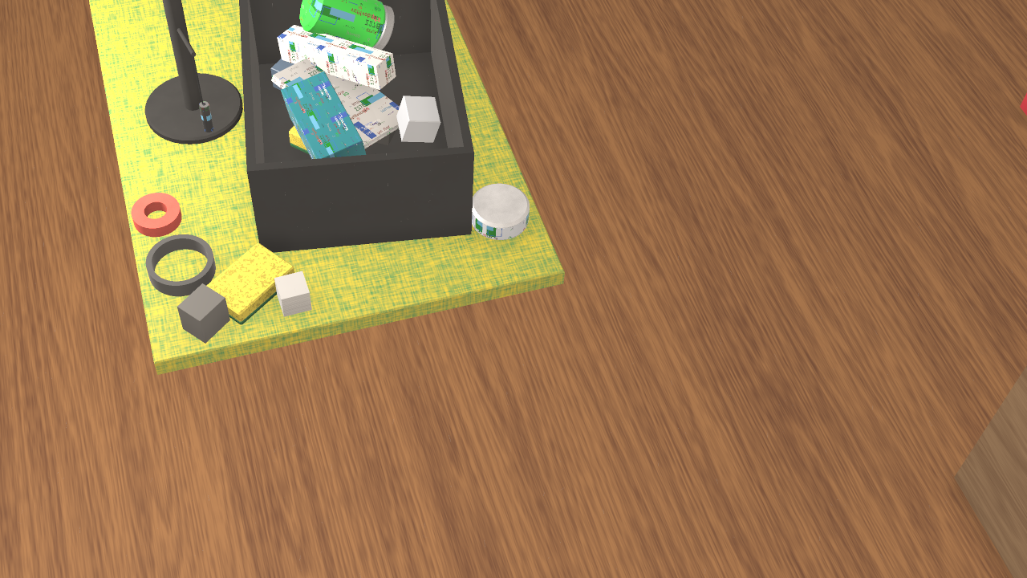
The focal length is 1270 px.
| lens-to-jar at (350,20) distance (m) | 1.87 |
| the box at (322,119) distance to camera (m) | 1.74 |
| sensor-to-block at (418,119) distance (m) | 1.81 |
